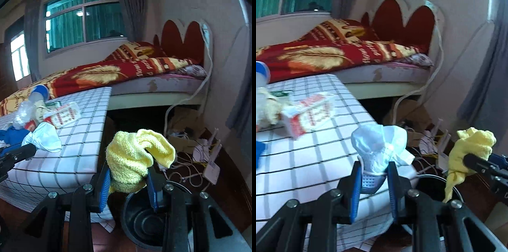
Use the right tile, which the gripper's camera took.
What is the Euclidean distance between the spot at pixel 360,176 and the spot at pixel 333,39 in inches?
57.5
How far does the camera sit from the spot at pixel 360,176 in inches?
3.7
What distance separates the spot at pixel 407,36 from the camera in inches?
39.8
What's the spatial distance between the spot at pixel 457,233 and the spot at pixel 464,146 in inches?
6.1
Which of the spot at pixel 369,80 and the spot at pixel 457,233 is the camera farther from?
spot at pixel 369,80
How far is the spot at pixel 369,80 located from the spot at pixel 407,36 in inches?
25.0
